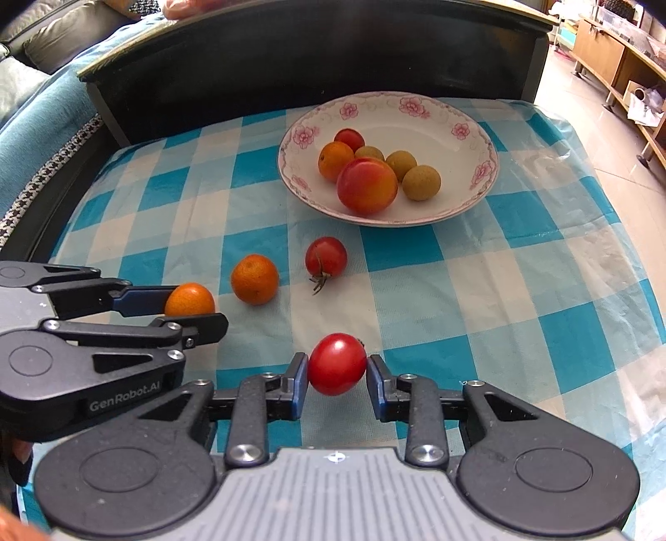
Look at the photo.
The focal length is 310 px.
Query: Who's closer to the camera, the spot at (x=435, y=408) or the spot at (x=327, y=195)?
Result: The spot at (x=435, y=408)
Query: I need to know: is the spot at (x=374, y=350) over 9 cm from the camera? Answer yes or no.
Result: Yes
Query: How much more distant from the viewpoint is the spot at (x=390, y=33) than the spot at (x=264, y=371)? I need it in centimetres.
Result: 5.3 cm
